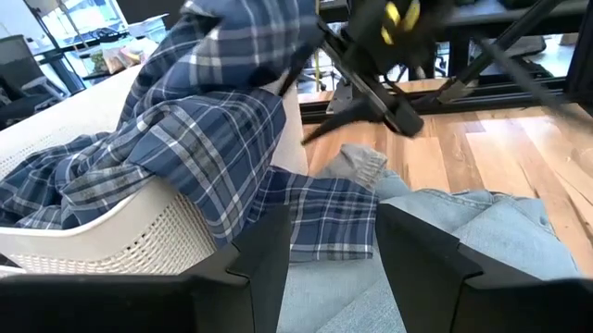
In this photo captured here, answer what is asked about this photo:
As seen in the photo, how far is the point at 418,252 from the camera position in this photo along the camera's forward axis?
2.84 inches

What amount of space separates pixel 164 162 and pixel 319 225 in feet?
0.49

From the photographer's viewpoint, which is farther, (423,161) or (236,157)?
(423,161)

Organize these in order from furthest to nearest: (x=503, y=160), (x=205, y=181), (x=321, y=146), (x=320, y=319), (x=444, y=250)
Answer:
(x=321, y=146)
(x=503, y=160)
(x=320, y=319)
(x=205, y=181)
(x=444, y=250)

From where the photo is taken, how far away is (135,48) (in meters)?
2.09

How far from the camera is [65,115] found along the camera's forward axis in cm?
40.4

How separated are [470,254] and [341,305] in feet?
0.59

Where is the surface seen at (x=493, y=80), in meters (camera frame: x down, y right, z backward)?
(-0.196, 0.428, -0.655)

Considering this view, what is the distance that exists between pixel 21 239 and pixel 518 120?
684 mm

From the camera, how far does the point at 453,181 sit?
446 mm

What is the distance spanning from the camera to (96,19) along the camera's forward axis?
8.778 feet

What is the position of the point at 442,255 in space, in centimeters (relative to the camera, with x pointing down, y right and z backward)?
(1.9, 3.2, -6.6)

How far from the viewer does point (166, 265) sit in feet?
0.66

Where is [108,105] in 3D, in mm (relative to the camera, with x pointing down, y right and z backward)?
(-98, -296, -462)

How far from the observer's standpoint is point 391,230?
3.50 inches

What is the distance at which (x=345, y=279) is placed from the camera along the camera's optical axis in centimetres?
23.6

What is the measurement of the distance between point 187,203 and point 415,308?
0.600 ft

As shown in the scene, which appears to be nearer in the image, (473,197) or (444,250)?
(444,250)

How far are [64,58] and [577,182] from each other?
3611 mm

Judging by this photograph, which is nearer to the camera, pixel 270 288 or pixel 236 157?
pixel 270 288

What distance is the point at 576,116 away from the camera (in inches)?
20.28

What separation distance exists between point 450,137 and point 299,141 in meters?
0.28

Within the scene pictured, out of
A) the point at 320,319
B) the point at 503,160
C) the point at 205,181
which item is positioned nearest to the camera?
the point at 205,181
